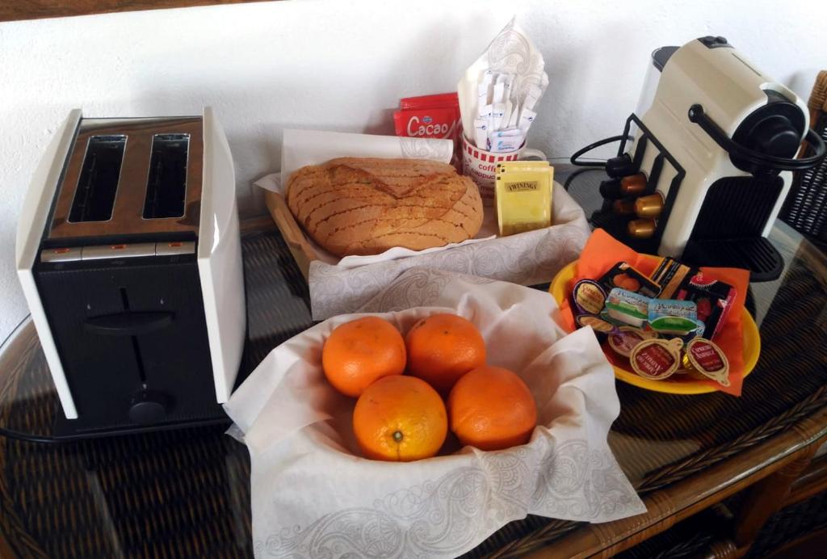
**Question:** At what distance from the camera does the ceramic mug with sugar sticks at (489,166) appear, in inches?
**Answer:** 45.1 in

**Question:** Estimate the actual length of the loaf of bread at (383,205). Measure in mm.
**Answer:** 193 mm

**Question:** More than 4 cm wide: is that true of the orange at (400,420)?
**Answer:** yep

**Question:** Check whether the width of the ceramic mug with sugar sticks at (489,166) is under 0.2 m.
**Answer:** yep

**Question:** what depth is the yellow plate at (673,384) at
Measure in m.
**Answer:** 0.954 m

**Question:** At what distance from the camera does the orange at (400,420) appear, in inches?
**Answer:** 32.7 in

